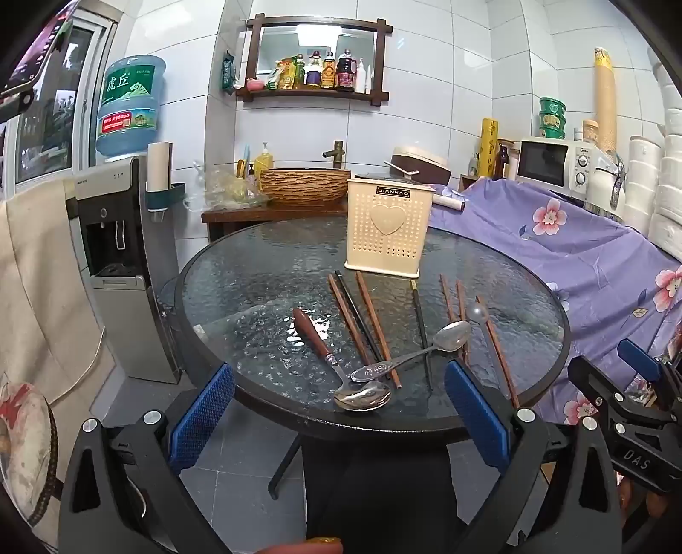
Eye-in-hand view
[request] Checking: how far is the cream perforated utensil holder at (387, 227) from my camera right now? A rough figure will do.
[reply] Somewhere near 42 centimeters.
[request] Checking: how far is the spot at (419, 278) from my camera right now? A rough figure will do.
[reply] Somewhere near 45 centimeters.
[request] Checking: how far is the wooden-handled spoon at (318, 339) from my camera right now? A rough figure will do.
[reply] Somewhere near 27 centimeters.
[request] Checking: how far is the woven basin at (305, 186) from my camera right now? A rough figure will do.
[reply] Somewhere near 91 centimeters.
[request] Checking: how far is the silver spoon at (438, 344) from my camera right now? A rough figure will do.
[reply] Somewhere near 28 centimeters.
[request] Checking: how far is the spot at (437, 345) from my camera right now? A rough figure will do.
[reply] Somewhere near 28 centimeters.
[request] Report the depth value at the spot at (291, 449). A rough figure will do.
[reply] 60 centimeters or so.
